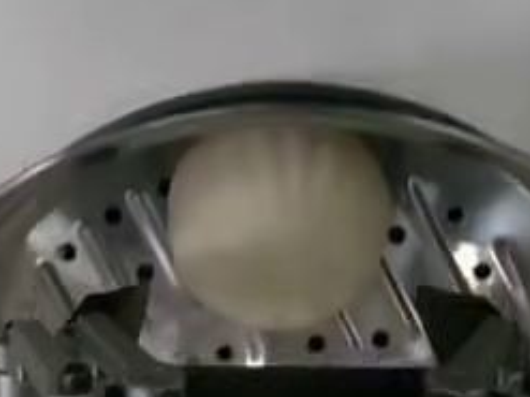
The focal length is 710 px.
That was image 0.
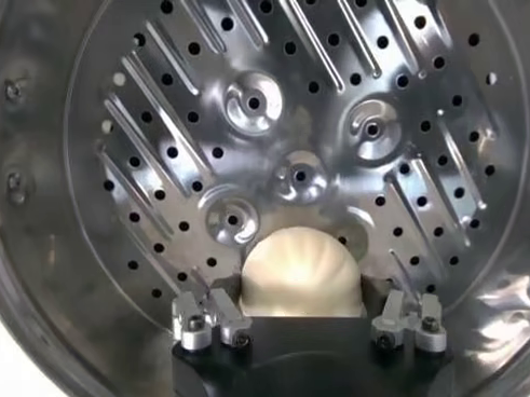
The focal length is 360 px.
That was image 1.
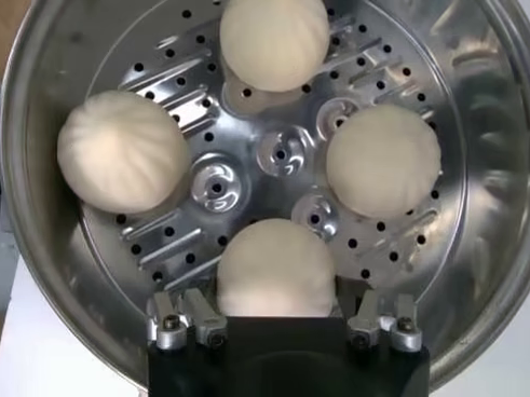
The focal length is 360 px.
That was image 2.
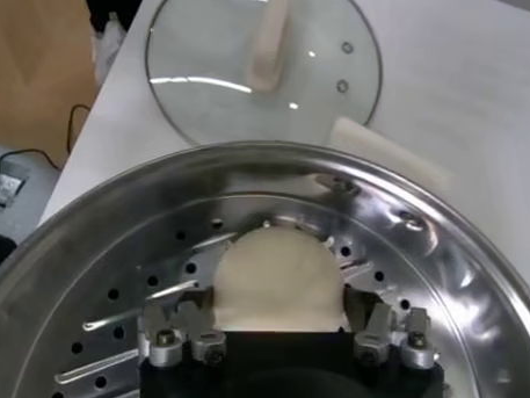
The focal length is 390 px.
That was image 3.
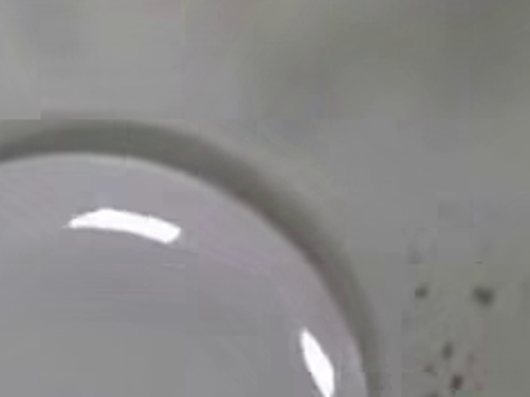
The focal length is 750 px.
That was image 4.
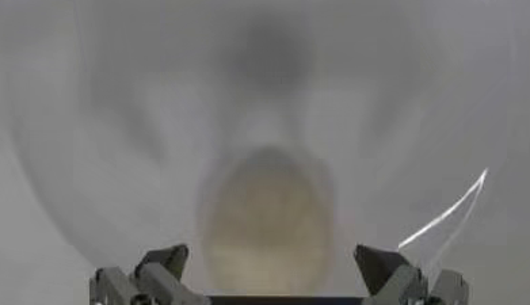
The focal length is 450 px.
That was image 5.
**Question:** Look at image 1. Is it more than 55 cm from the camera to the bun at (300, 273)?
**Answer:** no

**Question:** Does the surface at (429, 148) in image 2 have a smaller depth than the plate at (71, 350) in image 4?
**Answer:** yes

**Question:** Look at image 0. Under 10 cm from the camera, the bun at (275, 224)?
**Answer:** no

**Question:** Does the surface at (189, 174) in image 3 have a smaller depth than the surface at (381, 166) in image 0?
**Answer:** yes

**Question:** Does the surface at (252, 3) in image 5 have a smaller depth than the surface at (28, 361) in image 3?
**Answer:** no

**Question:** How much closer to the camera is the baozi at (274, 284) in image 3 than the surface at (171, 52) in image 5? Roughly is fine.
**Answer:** 5 cm

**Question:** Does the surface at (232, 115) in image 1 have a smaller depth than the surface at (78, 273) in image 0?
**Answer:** yes

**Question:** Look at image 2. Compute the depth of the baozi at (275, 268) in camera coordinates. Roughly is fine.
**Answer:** around 23 cm

